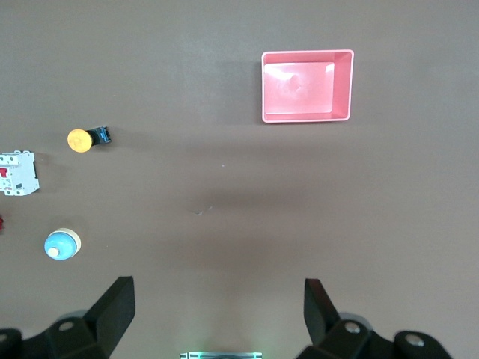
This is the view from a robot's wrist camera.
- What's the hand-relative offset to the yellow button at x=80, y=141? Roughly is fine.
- 0.25 metres left, 0.09 metres up and 0.33 metres forward.
